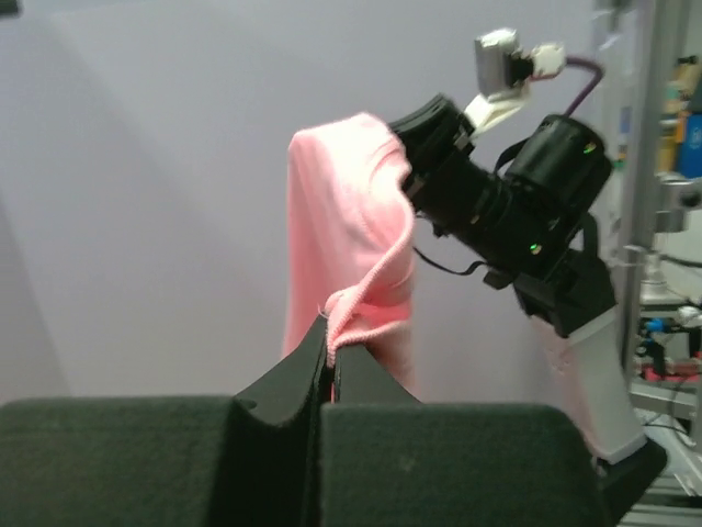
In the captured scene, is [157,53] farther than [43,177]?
No

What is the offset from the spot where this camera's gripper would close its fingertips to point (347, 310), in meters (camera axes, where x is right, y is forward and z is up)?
(0.004, -0.027, 0.005)

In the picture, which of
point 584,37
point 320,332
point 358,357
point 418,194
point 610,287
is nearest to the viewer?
point 358,357

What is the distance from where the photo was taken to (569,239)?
32.7 centimetres

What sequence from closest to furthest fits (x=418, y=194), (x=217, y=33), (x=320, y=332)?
(x=320, y=332), (x=418, y=194), (x=217, y=33)

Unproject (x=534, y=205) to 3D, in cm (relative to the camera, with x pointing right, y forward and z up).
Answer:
(13.4, 31.7, 4.7)

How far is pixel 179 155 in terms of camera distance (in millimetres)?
694

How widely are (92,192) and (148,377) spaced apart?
0.368 m

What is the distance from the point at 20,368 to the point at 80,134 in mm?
439

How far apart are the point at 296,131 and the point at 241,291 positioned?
293 mm

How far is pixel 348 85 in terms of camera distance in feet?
2.090

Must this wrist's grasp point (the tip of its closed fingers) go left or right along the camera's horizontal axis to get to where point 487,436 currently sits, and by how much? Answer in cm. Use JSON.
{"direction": "right", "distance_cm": 1.6}

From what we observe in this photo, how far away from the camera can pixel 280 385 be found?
3.32 inches

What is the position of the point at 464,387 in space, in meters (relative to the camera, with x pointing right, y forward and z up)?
(0.197, 0.767, -0.210)

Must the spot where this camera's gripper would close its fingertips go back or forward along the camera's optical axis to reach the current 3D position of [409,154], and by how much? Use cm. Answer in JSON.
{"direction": "forward", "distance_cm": 13.2}

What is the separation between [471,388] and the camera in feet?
2.513

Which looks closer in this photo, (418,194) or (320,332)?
(320,332)

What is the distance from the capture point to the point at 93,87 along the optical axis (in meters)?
0.678

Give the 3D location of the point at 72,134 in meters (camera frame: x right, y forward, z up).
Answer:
(-0.467, 0.705, 0.224)

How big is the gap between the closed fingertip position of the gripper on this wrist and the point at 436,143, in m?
0.173

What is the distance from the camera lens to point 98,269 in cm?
78.5

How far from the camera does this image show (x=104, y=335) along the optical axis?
2.724 ft

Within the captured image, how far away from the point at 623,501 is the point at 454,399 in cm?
36.8

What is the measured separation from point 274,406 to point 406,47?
64.9 cm

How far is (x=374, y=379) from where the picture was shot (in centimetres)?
8.8

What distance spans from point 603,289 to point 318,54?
0.508m

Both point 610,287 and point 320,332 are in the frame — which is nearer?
point 320,332
